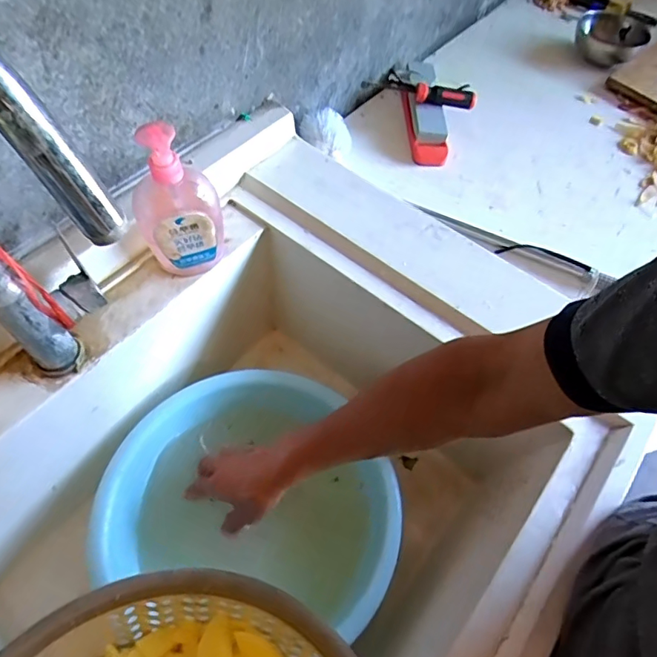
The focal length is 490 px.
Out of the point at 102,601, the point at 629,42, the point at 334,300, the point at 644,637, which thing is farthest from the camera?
the point at 629,42

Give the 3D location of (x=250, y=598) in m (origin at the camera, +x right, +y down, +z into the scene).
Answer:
(-0.059, 0.204, 0.375)

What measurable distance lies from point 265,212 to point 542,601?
52.6 cm

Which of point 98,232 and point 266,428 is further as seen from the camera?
point 266,428

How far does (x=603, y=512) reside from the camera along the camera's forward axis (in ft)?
1.465

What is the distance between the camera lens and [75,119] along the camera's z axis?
496 millimetres

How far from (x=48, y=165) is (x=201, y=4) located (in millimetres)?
410

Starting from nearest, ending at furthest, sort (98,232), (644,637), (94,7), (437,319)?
(98,232)
(644,637)
(94,7)
(437,319)

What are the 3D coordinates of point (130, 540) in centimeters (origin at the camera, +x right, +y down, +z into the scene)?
(-22.2, 23.8, 55.8)

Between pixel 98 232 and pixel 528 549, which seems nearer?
pixel 98 232

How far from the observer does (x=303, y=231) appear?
0.635m

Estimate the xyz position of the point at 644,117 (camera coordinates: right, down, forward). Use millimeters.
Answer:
(581, -389, 887)

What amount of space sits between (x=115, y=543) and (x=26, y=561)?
0.176 meters

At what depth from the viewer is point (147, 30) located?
0.497 metres

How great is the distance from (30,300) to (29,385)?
12.5 cm

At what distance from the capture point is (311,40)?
0.696 metres

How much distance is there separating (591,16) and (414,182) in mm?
622

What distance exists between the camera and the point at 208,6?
0.538 metres

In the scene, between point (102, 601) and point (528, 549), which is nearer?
point (102, 601)

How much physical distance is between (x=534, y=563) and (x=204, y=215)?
0.474 meters

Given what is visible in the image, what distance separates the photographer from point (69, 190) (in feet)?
0.781

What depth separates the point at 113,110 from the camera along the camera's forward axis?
52.1 centimetres

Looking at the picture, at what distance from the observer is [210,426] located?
25.88 inches
